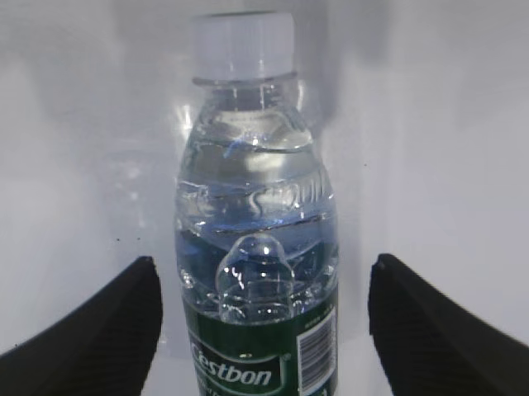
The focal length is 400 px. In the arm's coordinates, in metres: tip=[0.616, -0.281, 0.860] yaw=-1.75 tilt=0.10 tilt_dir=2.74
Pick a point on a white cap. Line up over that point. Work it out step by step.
White cap: pixel (249, 45)
Spot straight below the gripper: (262, 251)
Gap right in the image ~ -0.006 m
Gap up in the image ~ 0.050 m
Image right, in the arm's axes = (cos(yaw), sin(yaw)) = (cos(-1.75), sin(-1.75)) = (-0.178, -0.984)
Image up, in the arm's axes = (-sin(yaw), cos(yaw)) = (0.984, -0.178)
Move = gap right * image right + gap up * image up = -0.006 * (-0.178, -0.984) + 0.050 * (0.984, -0.178) = (0.050, -0.003) m
New position = tip + move = (0.616, -0.281) + (0.050, -0.003) = (0.666, -0.284) m
Distance to move = sqrt(0.050**2 + (-0.003)**2) = 0.050 m
Lined up to begin with (within 0.02 m)? 0.050 >= 0.02, so no
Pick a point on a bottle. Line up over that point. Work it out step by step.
Bottle: pixel (256, 226)
Spot straight below the gripper: (262, 251)
Gap right in the image ~ -0.002 m
Gap up in the image ~ 0.006 m
Image right, in the arm's axes = (cos(yaw), sin(yaw)) = (cos(-1.75), sin(-1.75)) = (-0.178, -0.984)
Image up, in the arm's axes = (-sin(yaw), cos(yaw)) = (0.984, -0.178)
Move = gap right * image right + gap up * image up = -0.002 * (-0.178, -0.984) + 0.006 * (0.984, -0.178) = (0.006, 0.001) m
New position = tip + move = (0.616, -0.281) + (0.006, 0.001) = (0.622, -0.280) m
Distance to move = sqrt(0.006**2 + 0.001**2) = 0.006 m
Lined up to begin with (within 0.02 m)? 0.006 < 0.02, so yes
